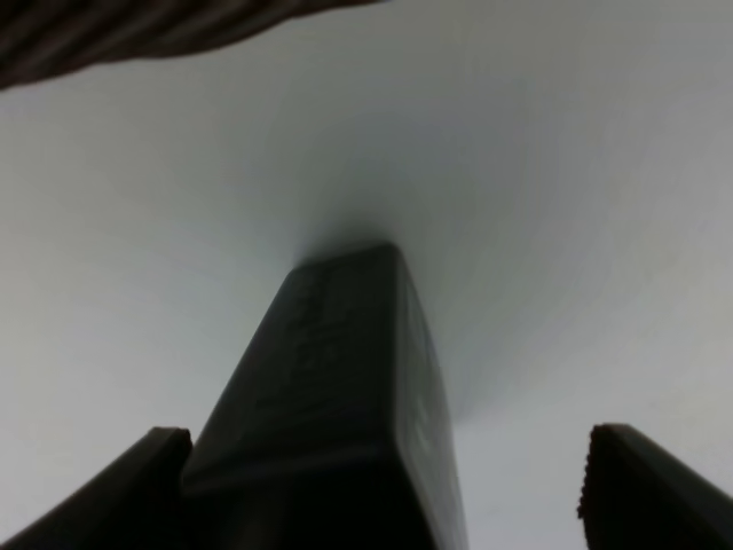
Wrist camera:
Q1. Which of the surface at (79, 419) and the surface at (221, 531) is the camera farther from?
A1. surface at (79, 419)

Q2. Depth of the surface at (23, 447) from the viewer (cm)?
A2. 21.6

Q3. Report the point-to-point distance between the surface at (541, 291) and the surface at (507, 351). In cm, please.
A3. 2.0

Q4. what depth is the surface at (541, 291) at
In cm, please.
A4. 19.4

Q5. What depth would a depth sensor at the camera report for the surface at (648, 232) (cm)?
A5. 18.7

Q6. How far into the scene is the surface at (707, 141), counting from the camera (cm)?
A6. 17.9

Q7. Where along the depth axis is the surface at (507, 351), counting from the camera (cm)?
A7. 20.0

